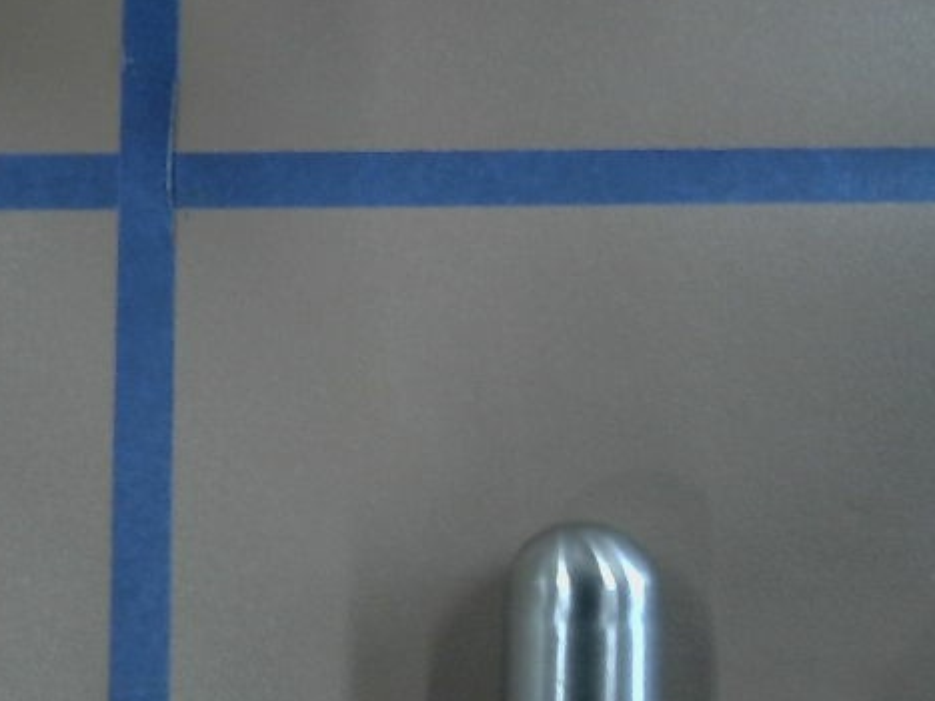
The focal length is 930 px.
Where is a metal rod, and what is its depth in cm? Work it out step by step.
Location: (581, 687)
Endpoints: (505, 688), (657, 688)
Apparent span = 657 − 505 = 152 px
Physical span ≈ 2.4 cm
Depth = focal length × physical span ÷ apparent span = 930 × 2.4 ÷ 152 = 14.7 cm
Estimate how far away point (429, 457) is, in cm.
15.7
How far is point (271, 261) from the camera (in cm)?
15.9
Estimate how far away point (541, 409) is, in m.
0.158
